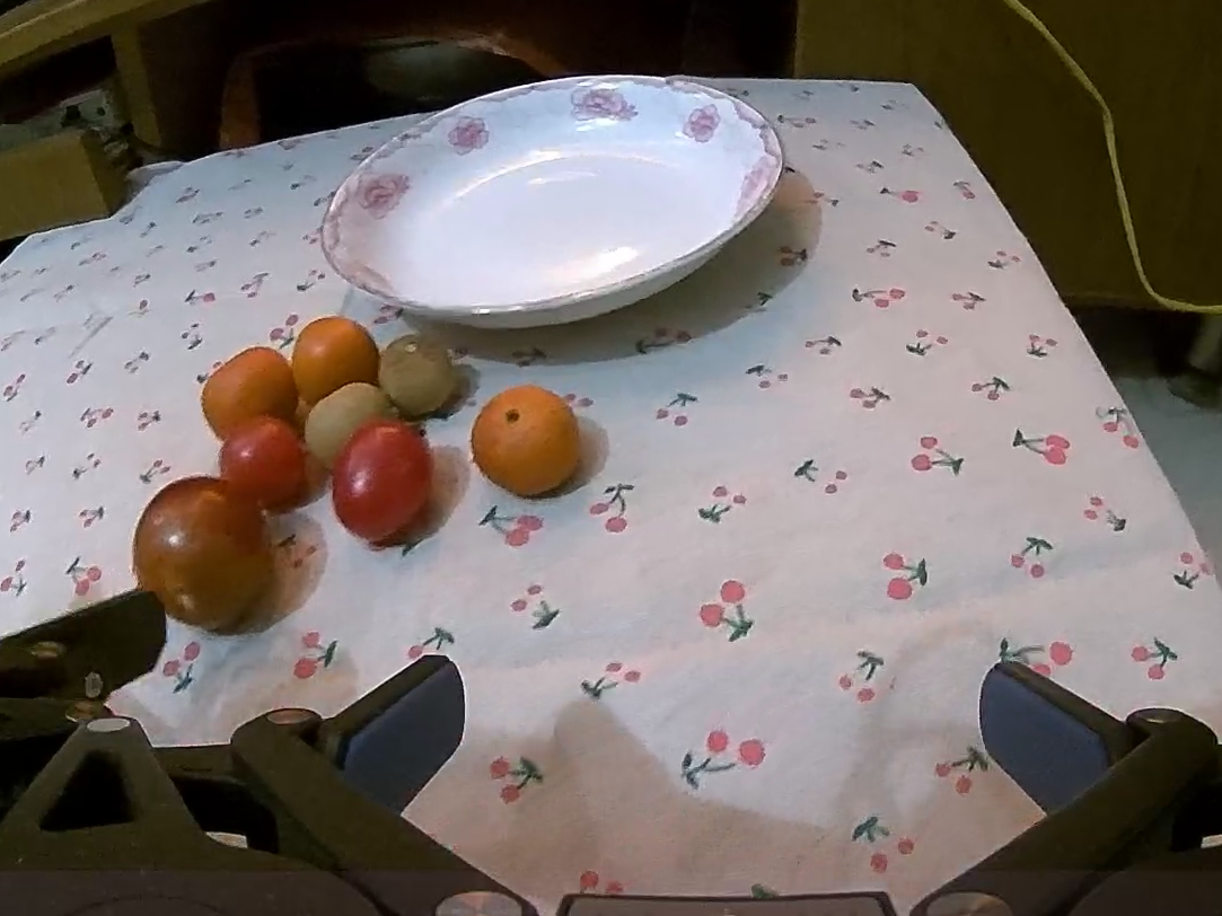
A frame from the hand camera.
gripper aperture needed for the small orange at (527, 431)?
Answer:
Roughly 3.1 centimeters
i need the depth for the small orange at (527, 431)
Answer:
Roughly 22.6 centimeters
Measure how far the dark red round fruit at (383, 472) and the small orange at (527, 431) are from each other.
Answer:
Roughly 4.2 centimeters
